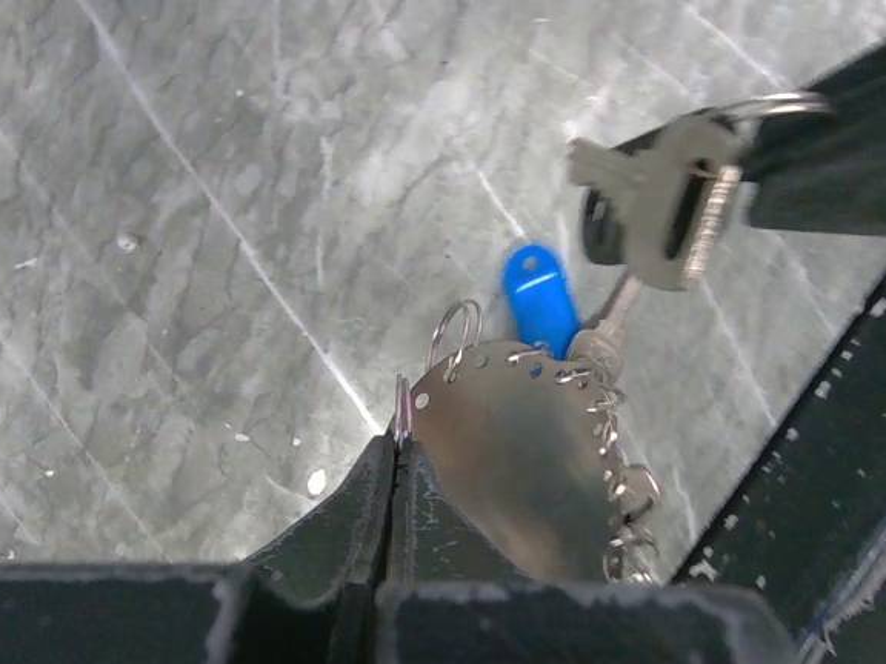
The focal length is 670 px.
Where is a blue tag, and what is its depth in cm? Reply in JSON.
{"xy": [542, 302], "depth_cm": 21.8}
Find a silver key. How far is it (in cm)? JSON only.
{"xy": [665, 192], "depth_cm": 9.9}
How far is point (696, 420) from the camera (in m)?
0.24
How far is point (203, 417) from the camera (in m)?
0.21
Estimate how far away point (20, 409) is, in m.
0.20
